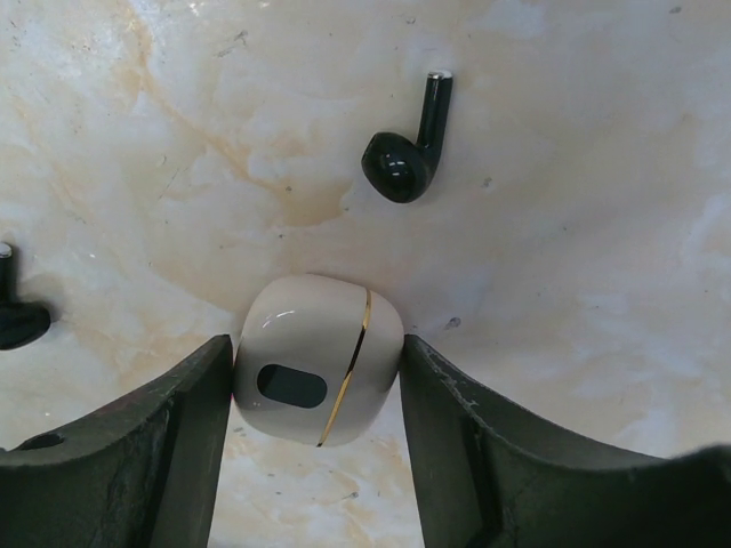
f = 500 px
- How far are the spot at pixel 677,24 and the spot at pixel 463,66 from each other (m)? Leave out the unit.
= 0.049
- How far are the spot at pixel 516,105 and the spot at pixel 101,172 from each other (m)? Leave out the unit.
= 0.109
- How far are the spot at pixel 555,291 and the spot at pixel 457,499 from each other (m)? Leave out the unit.
= 0.081
- Which is the more distant of the spot at pixel 677,24 and the spot at pixel 555,291?
= spot at pixel 555,291
- Give the depth of the spot at pixel 516,105 relative to the camera. (in m) Leave out the unit.
= 0.124
- How far into the scene is the spot at pixel 101,172, counting from the camera (m)? Leave out the unit.
= 0.127
- Estimate the distance between the camera and the spot at pixel 463,66. (in m) Leave out the unit.
= 0.119
- Going by depth from the camera, is the spot at pixel 370,327 the nearer one relative to the spot at pixel 457,499? (yes/no)
= No
